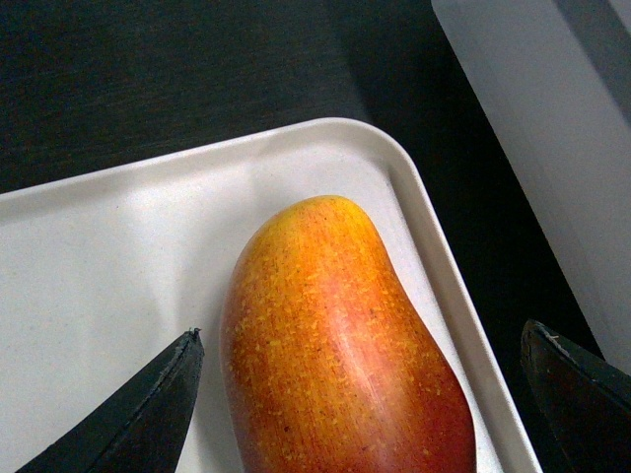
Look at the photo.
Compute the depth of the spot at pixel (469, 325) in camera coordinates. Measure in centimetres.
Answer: 13.9 cm.
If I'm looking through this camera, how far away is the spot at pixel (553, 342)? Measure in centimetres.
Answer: 8.7 cm.
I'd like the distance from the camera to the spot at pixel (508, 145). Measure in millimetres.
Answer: 149 mm.
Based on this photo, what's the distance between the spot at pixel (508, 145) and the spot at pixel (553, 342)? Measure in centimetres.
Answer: 8.8 cm.
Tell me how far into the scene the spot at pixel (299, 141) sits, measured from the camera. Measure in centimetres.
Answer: 16.2 cm.
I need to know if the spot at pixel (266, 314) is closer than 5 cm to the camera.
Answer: No.
